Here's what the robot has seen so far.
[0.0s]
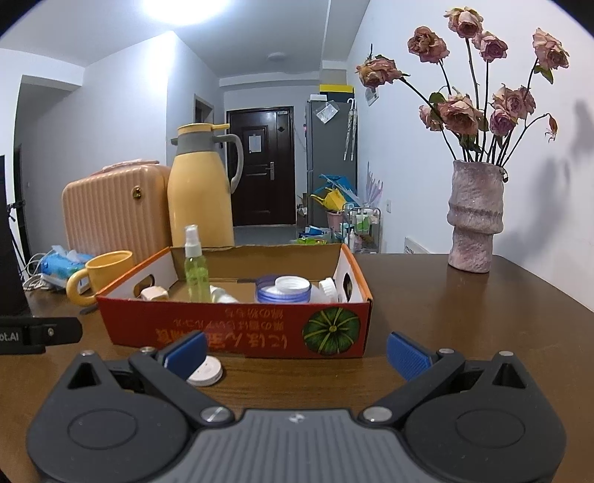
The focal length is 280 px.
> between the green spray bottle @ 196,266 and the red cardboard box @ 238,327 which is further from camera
the green spray bottle
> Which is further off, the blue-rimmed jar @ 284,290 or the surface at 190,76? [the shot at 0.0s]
the surface at 190,76
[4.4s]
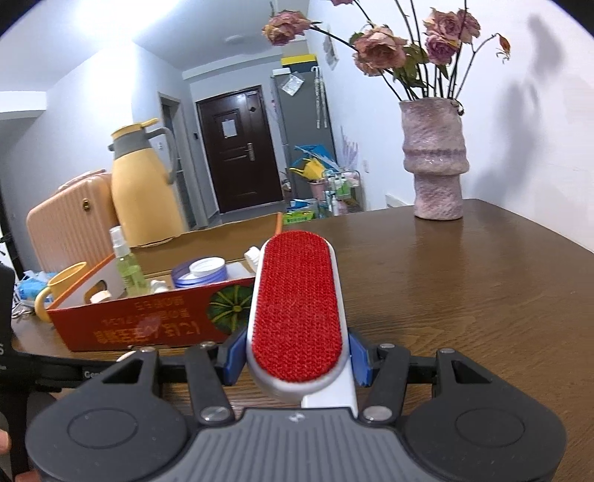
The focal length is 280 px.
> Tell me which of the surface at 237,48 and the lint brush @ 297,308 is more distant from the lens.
the surface at 237,48
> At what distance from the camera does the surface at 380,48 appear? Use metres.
0.272 m
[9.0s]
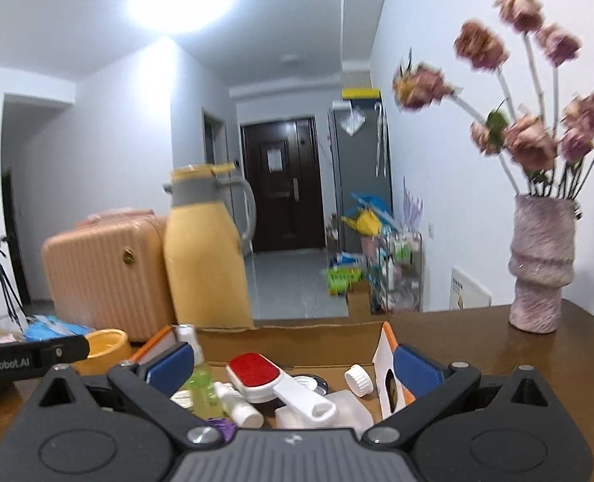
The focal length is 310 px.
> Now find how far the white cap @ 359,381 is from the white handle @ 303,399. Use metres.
0.095 m
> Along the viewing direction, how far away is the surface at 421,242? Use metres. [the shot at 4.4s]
0.415 m
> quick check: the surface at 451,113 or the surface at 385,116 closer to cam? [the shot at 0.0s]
the surface at 451,113
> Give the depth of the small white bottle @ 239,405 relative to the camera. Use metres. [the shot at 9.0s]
0.306 m
